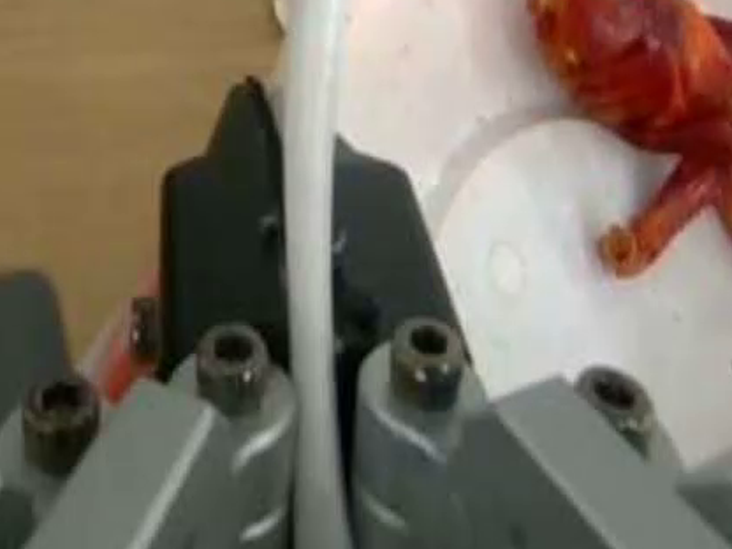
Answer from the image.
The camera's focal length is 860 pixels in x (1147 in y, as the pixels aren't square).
> How far is point column 625, row 185 from me, looking through this camera? (in inches)
8.9 inches.
> Estimate the distance from the camera to point column 618, row 127. (in inches)
8.9 inches.
> i need the depth for point column 451, row 106
(in inches)
8.2 inches.
> Please report the distance between the lens and point column 681, row 389. (in inches)
9.0 inches.
> Between point column 451, row 106 and point column 528, row 180, how far is it? (in inches)
0.9 inches.
> Can you tell how far point column 528, row 180 is from the camera? (in inches)
8.5 inches.
> Point column 495, row 18 — depth? (in inches)
8.5 inches.
